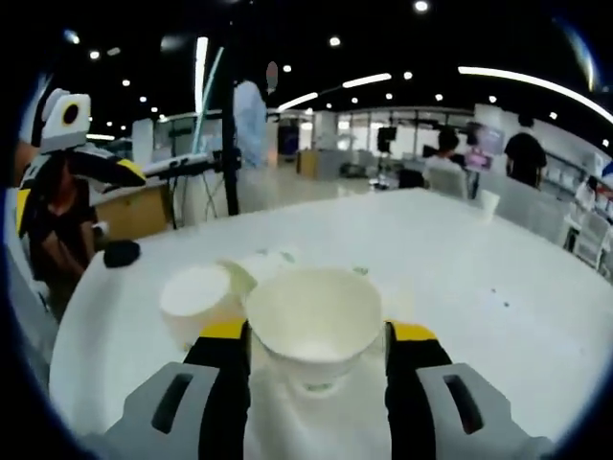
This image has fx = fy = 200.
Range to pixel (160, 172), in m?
0.319
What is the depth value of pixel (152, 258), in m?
0.302
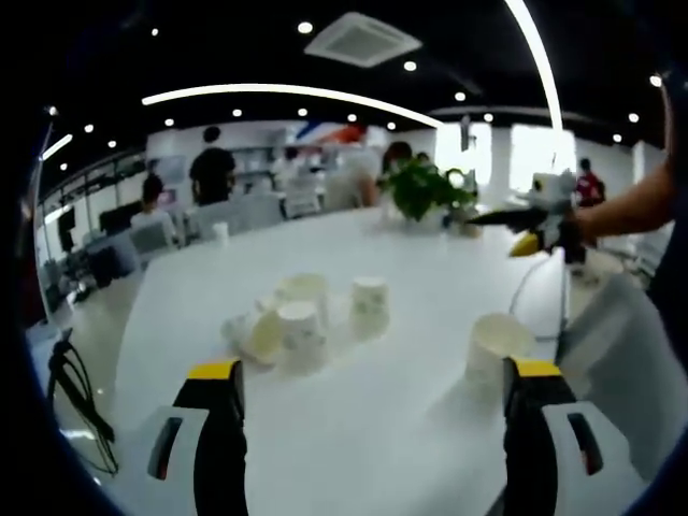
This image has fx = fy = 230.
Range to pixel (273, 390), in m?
0.236
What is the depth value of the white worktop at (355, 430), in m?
0.190
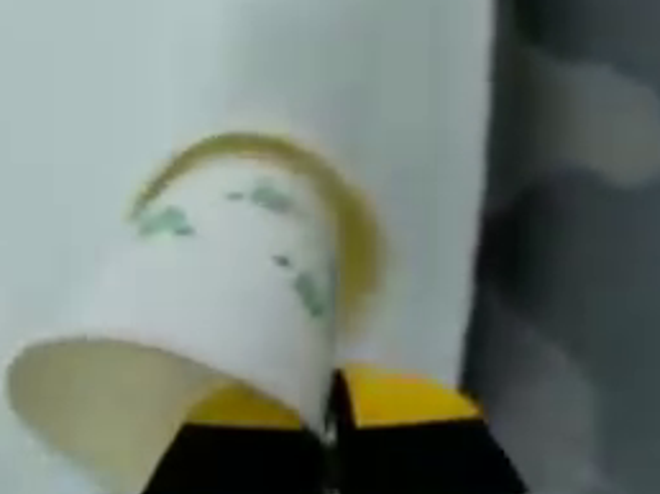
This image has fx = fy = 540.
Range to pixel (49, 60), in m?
0.196
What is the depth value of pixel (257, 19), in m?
0.210
